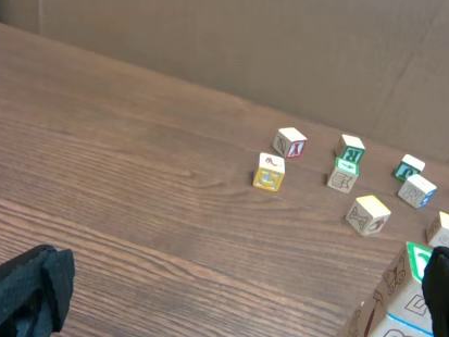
After going 20 inches forward, am I still short of the picture cube near (271, 163)?
Answer:
no
How should I move, left or right, to get my gripper in line with the picture cube near (271, 163)?
Answer:
To center on the picture cube near (271, 163), the arm must translate right.
